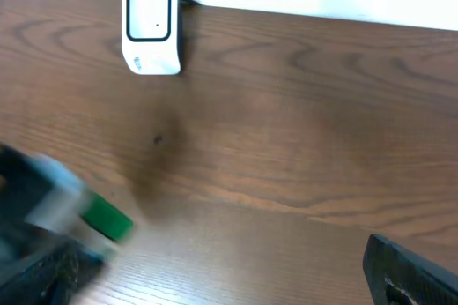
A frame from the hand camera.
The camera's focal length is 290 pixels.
> how far r the fingers from the green lid
Round it.
22 cm
